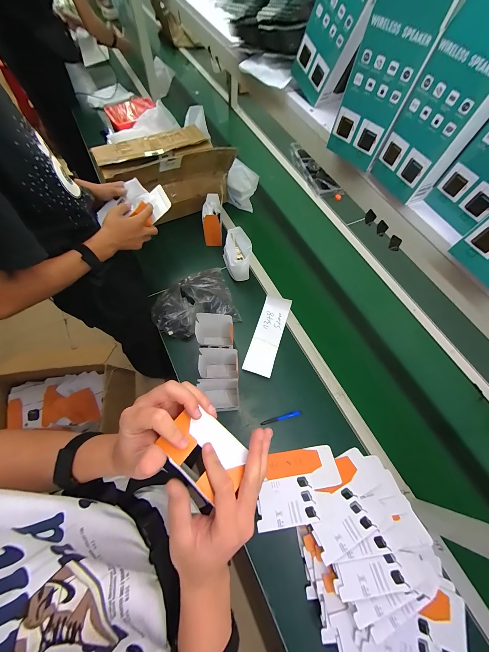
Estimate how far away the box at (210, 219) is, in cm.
90.4
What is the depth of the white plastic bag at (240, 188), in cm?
97.8
